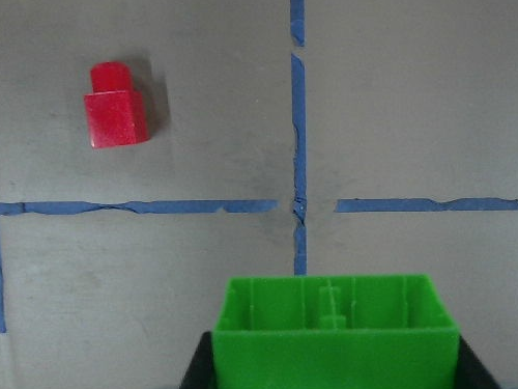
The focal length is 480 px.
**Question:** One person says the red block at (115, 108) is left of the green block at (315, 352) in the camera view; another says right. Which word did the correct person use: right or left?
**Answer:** Left

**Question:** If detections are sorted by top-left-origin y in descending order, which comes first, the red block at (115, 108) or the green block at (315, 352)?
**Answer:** The green block

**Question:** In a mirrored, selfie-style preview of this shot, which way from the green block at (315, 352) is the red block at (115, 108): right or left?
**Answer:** Right

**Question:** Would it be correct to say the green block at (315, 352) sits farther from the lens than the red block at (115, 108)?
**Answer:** No

